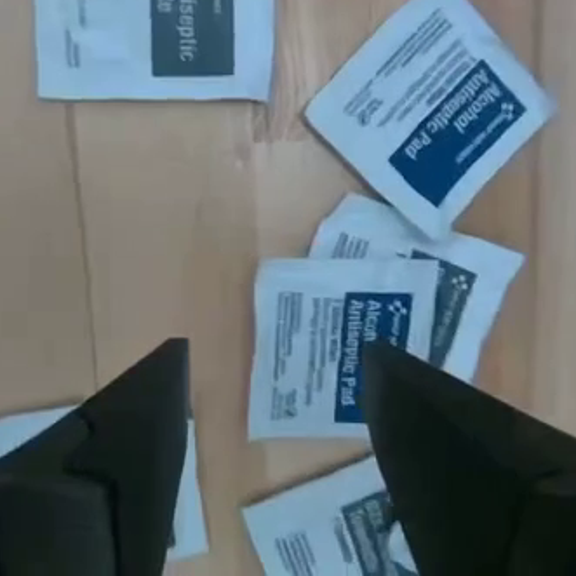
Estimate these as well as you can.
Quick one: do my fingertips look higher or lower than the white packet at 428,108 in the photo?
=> lower
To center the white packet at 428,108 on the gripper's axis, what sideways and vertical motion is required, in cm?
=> right: 4.2 / up: 4.2
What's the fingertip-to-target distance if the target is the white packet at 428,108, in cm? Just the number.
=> 8.0
